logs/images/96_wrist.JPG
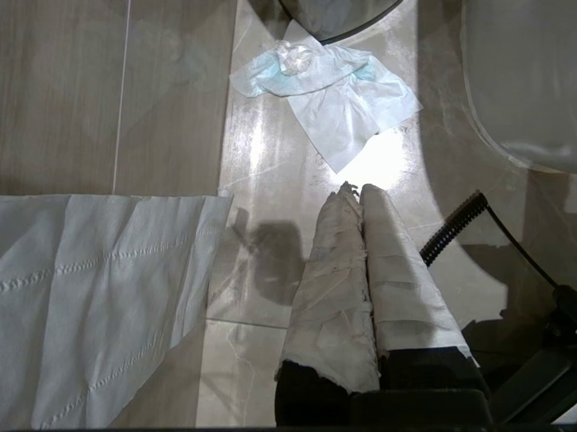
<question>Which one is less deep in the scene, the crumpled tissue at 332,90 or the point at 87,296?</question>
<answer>The point at 87,296.</answer>
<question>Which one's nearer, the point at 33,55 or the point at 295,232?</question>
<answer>The point at 33,55.</answer>
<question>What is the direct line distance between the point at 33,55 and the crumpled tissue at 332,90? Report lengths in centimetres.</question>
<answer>40.6 cm.</answer>
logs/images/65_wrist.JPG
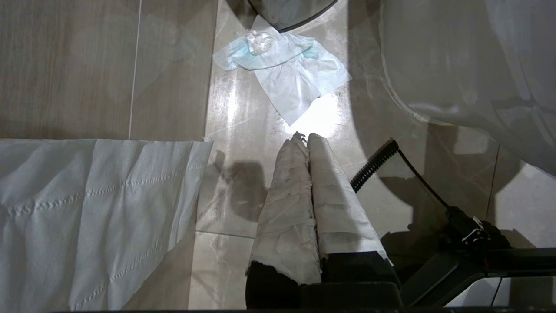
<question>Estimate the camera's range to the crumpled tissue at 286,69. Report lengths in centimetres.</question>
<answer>57.2 cm.</answer>
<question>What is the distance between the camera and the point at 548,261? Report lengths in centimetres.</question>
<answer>36.8 cm.</answer>
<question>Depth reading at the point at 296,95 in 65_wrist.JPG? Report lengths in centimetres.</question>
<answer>57.8 cm.</answer>
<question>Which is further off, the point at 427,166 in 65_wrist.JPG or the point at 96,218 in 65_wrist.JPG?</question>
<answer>The point at 427,166 in 65_wrist.JPG.</answer>
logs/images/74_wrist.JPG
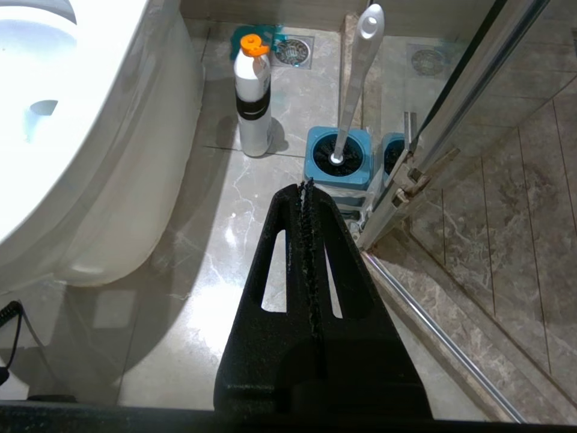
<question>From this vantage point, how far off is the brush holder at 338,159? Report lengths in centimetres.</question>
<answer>61.9 cm.</answer>
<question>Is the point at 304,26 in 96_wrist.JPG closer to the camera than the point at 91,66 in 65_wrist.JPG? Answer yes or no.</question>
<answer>No.</answer>
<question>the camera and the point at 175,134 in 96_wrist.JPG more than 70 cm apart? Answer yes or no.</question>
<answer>No.</answer>
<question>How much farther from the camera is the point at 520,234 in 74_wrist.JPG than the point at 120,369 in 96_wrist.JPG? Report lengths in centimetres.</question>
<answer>55.2 cm.</answer>
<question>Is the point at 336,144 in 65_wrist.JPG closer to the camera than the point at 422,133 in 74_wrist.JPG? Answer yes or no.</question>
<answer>No.</answer>
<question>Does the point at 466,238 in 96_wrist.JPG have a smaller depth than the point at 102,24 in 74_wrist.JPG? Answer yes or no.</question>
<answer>No.</answer>
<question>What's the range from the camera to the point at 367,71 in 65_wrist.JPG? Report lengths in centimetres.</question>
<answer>58.3 cm.</answer>
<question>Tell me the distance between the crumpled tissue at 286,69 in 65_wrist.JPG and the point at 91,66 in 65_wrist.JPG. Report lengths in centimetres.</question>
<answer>38.5 cm.</answer>
